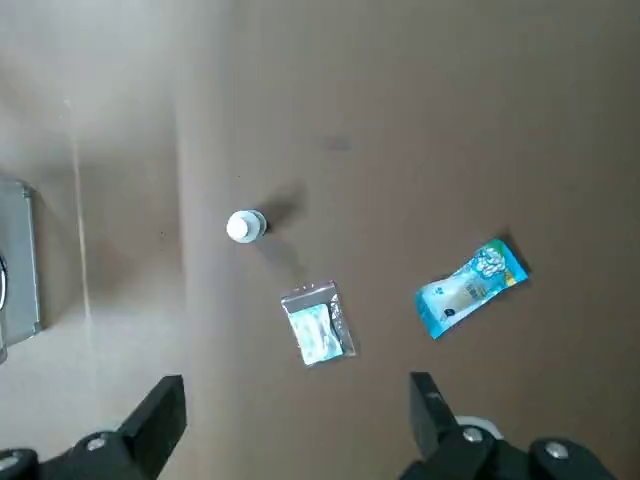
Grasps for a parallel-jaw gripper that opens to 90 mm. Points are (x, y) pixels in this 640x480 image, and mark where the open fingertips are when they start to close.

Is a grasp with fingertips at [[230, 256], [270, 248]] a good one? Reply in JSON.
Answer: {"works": false, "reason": "misses"}

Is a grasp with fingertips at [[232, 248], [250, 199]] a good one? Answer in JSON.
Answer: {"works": true}

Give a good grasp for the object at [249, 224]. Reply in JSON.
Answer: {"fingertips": [[239, 204], [251, 248]]}

